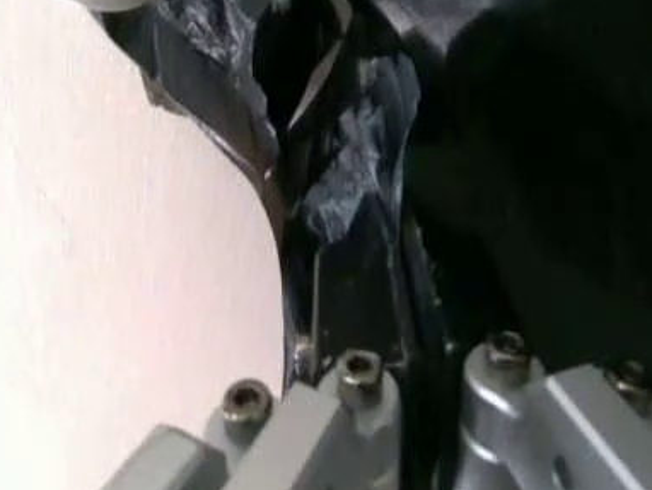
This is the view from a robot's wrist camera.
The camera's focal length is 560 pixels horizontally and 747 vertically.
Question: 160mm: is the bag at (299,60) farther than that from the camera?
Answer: no

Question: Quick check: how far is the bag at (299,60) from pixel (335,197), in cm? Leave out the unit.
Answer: 2.4

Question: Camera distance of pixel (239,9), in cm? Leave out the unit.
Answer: 11.8

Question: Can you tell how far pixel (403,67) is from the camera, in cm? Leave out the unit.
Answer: 11.6

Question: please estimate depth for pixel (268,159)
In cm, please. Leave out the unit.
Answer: 12.5

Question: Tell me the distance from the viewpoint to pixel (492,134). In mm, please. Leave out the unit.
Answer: 121

